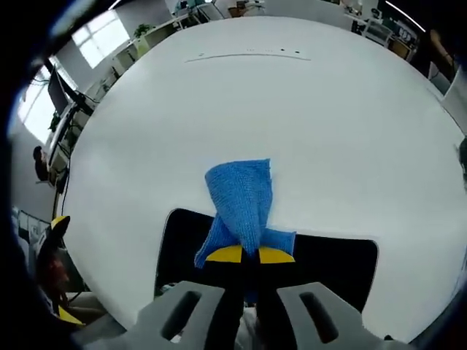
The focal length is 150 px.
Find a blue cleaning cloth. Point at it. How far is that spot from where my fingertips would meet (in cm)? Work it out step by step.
Where the fingertips would meet: pixel (254, 240), depth ≈ 12.8 cm
Blue cleaning cloth: pixel (238, 185), depth ≈ 11.2 cm
Ahead = object depth − fingertip depth = 11.2 − 12.8 = -1.6 cm
Right of the fingertips ≈ -1.3 cm
Down from the fingertips ≈ -4.9 cm
Distance = √(ahead² + right² + down²) = √((-1.6)² + (-1.3)² + (-4.9)²) = 5.3 cm
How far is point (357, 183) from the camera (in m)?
0.13
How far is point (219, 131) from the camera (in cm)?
17.8
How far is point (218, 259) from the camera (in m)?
0.08
